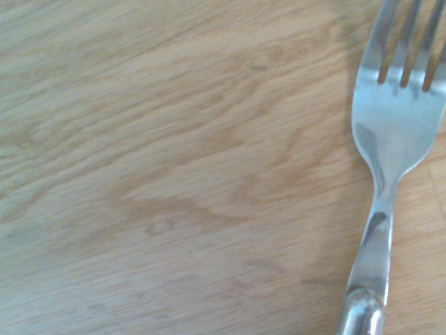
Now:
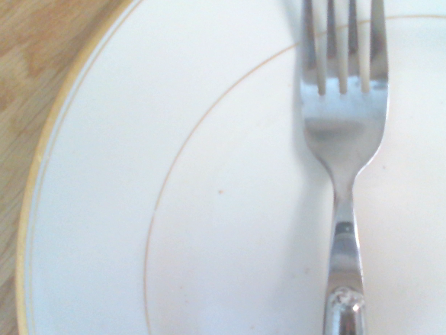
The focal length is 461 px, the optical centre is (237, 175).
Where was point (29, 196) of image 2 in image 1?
out of view
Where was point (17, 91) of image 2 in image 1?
out of view
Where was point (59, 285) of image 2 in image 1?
out of view
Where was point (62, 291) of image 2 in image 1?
out of view
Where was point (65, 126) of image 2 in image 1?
out of view
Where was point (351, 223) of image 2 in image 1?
moved
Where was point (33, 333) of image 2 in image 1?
out of view
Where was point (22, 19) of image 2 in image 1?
out of view
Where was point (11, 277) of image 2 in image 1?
out of view
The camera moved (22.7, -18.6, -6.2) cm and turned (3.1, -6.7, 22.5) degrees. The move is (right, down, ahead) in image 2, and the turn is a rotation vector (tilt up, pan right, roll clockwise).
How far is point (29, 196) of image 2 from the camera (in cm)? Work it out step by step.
Match in image 1: out of view, so can't triangulate
Depth by eye ≈ 15.4 cm
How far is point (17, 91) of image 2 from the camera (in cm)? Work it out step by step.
Match in image 1: out of view, so can't triangulate
Depth by eye ≈ 17.9 cm
